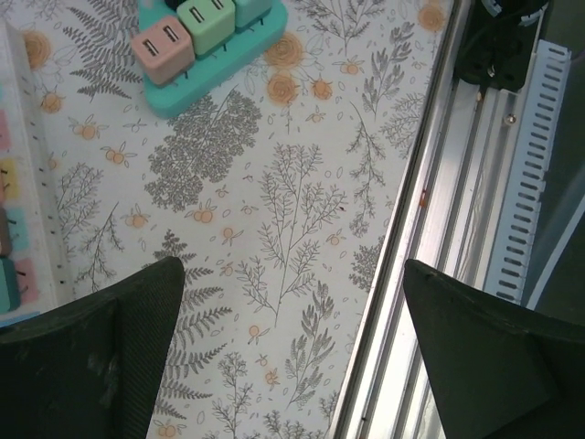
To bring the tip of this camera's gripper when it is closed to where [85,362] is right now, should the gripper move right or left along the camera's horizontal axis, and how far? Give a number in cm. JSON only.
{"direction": "left", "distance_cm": 4.8}

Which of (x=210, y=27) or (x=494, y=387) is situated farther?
(x=210, y=27)

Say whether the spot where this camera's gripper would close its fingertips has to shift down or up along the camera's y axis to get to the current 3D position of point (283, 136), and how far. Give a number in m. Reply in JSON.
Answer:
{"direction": "up", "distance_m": 0.098}

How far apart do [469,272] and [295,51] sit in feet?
0.885

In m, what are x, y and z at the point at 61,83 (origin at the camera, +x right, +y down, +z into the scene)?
(-0.211, -0.127, 0.329)

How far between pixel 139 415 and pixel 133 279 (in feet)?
0.135

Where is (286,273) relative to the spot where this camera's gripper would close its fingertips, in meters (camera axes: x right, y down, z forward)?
(-0.003, 0.028, 0.172)

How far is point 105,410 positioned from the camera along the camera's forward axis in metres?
0.089

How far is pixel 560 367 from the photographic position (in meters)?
0.060

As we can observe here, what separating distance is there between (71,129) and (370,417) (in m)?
0.372

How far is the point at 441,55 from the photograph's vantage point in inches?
14.34

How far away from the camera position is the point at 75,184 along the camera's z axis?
31.8cm

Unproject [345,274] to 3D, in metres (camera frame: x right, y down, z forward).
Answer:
(0.052, 0.050, 0.325)

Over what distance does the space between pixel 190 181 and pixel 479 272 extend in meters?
0.282

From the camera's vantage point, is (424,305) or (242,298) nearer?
(424,305)

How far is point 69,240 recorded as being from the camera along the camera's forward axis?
12.24 inches

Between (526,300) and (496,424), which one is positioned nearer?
(496,424)

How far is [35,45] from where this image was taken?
1.090ft

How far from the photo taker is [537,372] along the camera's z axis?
6.6 centimetres

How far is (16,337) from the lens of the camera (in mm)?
67

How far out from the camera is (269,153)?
335mm

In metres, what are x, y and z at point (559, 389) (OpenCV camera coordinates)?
(0.046, 0.029, 0.060)

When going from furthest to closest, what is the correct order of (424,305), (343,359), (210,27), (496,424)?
(343,359) > (210,27) > (424,305) > (496,424)

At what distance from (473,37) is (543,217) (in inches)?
7.58

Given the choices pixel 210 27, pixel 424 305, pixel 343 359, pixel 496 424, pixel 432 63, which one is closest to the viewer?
pixel 496 424

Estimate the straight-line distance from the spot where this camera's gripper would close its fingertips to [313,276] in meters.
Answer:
0.178

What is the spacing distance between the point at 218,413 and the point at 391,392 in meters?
0.151
